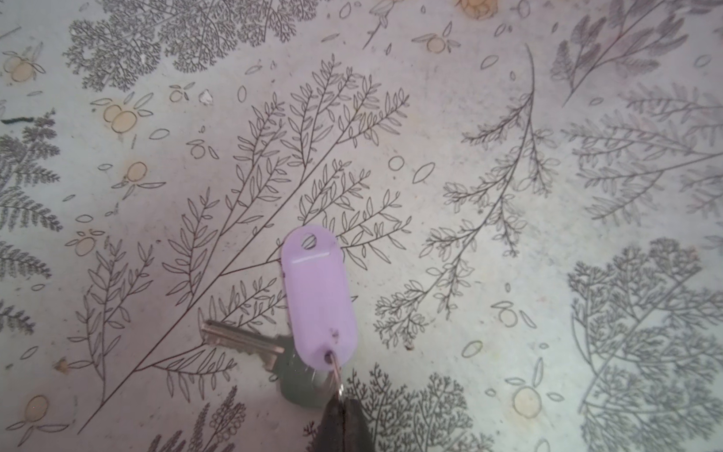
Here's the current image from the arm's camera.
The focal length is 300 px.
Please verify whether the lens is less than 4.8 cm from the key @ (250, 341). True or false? false
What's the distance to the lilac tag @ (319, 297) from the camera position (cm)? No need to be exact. Close to 10 cm.
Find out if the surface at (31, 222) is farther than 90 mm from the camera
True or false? true
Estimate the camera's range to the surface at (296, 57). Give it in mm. Depth: 135 mm.
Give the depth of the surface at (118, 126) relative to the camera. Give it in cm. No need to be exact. Looks like 13 cm.
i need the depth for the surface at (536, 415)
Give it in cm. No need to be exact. I'd say 10 cm.
